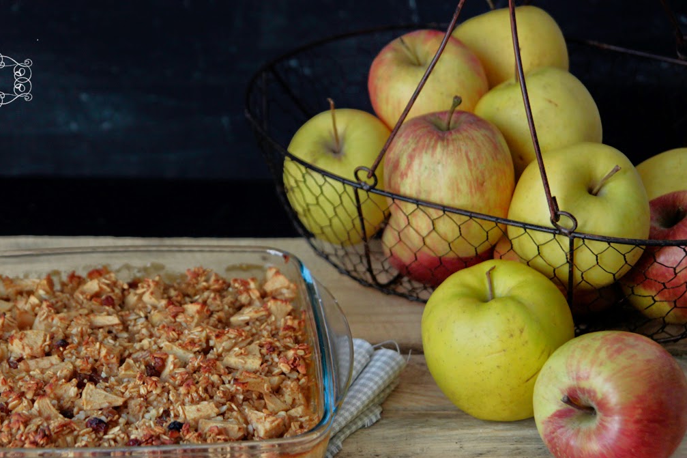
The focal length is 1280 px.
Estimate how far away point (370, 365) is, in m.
0.755
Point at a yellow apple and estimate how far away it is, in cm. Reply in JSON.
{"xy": [494, 336], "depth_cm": 68.0}
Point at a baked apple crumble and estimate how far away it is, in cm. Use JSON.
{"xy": [126, 362], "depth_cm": 70.1}
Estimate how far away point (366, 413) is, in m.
0.732
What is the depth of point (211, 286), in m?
0.783
